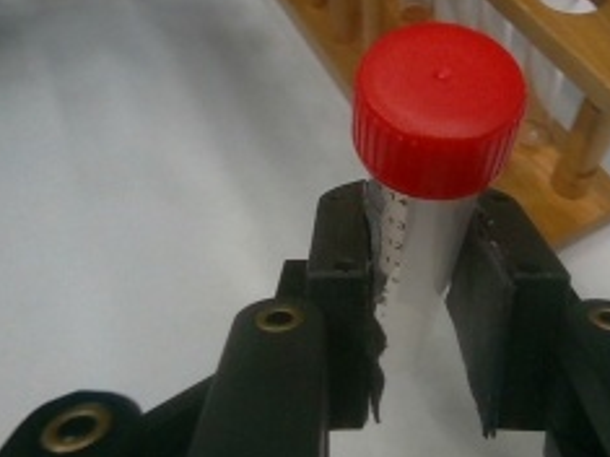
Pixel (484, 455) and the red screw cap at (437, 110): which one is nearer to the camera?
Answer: The red screw cap at (437, 110).
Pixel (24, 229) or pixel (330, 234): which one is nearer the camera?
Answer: Pixel (330, 234).
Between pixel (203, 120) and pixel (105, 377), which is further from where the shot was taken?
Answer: Pixel (203, 120).
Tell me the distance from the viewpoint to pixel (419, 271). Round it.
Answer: Approx. 0.08 m.
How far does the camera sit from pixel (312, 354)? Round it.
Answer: Approx. 0.07 m.
